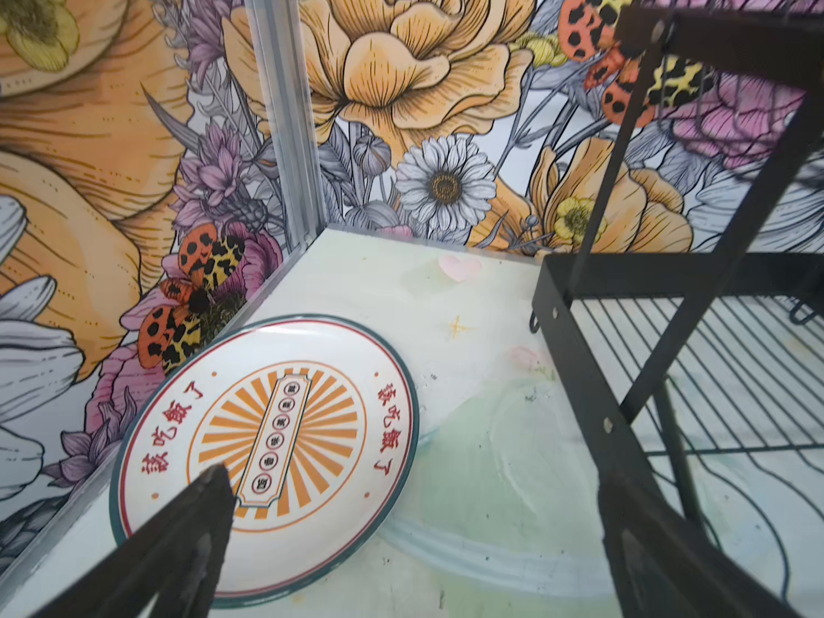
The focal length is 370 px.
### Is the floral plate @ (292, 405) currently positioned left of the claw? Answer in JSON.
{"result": true}

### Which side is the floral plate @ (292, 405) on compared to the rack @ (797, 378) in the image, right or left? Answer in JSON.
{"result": "left"}

